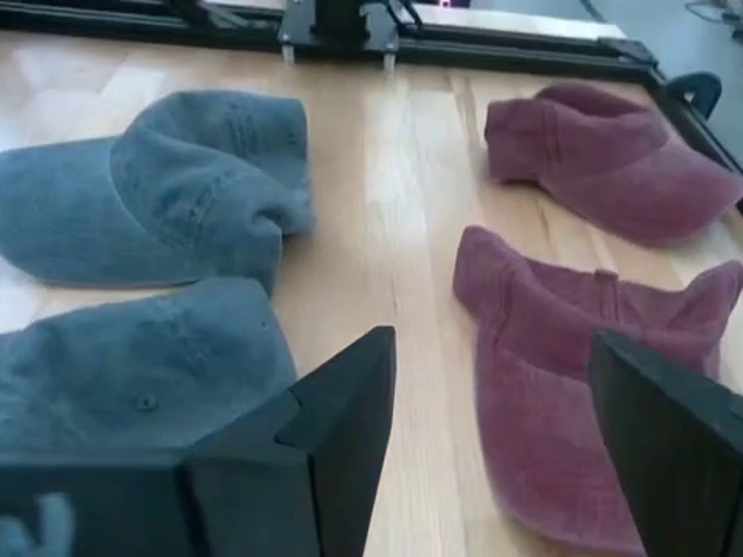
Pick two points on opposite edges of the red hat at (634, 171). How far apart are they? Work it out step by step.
Physical size ≈ 20.6 cm
Endpoints: (489, 105), (723, 213)
Size in pixels = √((723 − 489)² + (213 − 105)²) = 258 px
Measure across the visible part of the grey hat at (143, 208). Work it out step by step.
Physical size ≈ 11.3 cm
Endpoints: (141, 285), (147, 109)
Size in pixels = √((147 − 141)² + (285 − 109)²) = 176 px
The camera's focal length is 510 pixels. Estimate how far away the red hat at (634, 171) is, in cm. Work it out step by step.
Distance = focal length × physical size ÷ size in pixels = 510 × 20.6 ÷ 258 = 40.7 cm
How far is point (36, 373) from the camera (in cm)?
22.0
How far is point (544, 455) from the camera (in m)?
0.244
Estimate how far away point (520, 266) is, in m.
0.294
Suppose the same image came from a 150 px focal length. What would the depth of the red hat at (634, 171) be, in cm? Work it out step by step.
Distance = focal length × physical size ÷ size in pixels = 150 × 20.6 ÷ 258 = 12.0 cm
